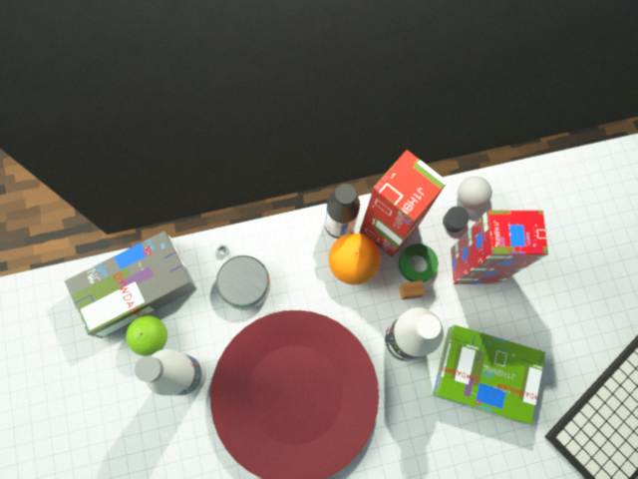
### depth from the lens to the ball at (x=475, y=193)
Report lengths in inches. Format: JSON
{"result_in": 36.3}

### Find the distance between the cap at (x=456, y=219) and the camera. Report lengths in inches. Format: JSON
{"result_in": 36.9}

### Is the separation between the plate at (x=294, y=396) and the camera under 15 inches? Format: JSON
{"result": false}

